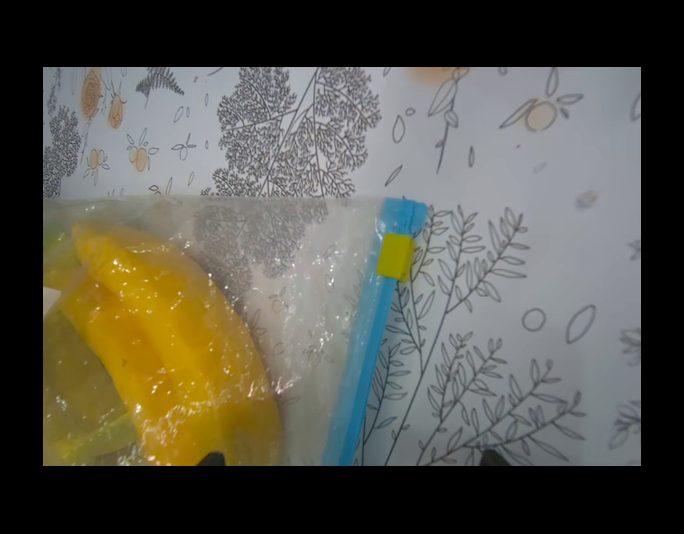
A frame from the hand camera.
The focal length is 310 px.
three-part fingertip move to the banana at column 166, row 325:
left 3 inches, up 1 inch, forward 2 inches
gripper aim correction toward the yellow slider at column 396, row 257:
right 1 inch, up 2 inches
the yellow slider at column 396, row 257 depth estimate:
4 inches
